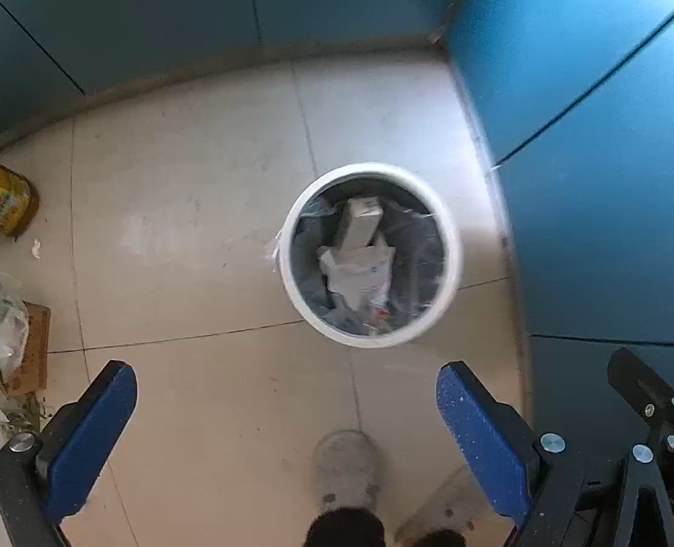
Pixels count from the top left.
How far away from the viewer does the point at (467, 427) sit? About 9.1 cm
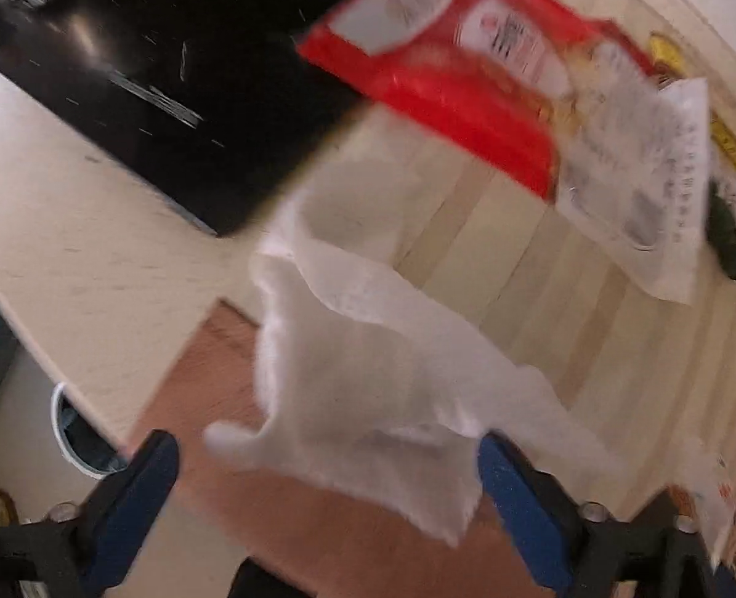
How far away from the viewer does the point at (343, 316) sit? About 11.7 cm
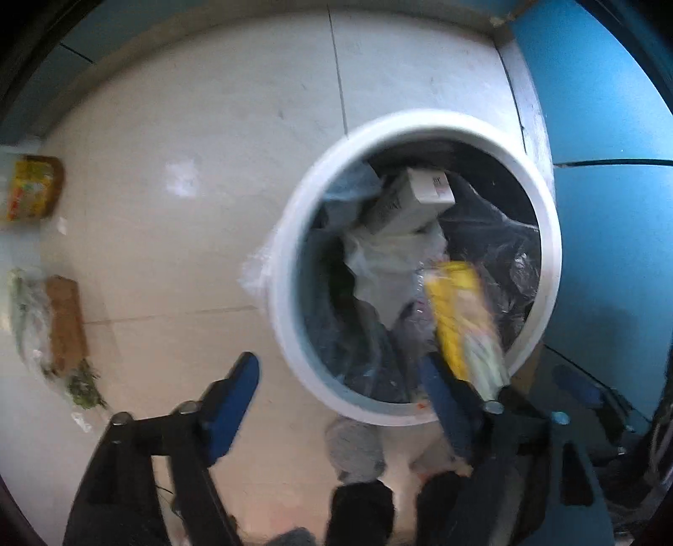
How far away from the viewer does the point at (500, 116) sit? About 36.9 cm
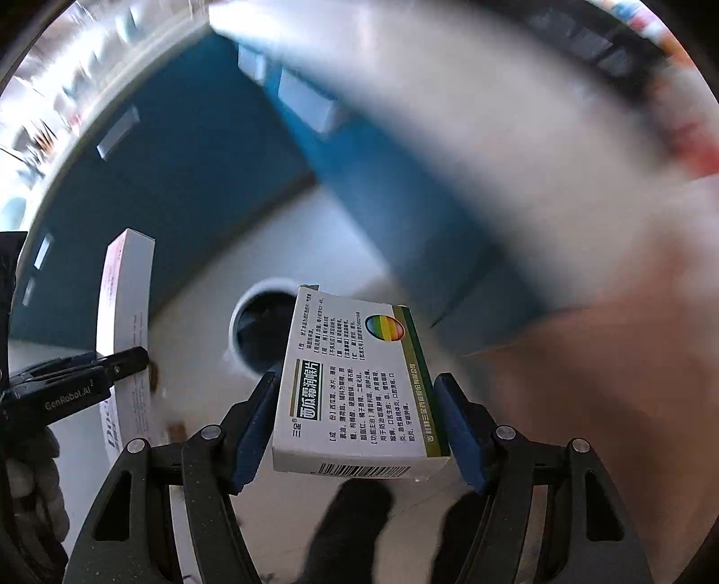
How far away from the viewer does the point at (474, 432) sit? About 7.4 cm
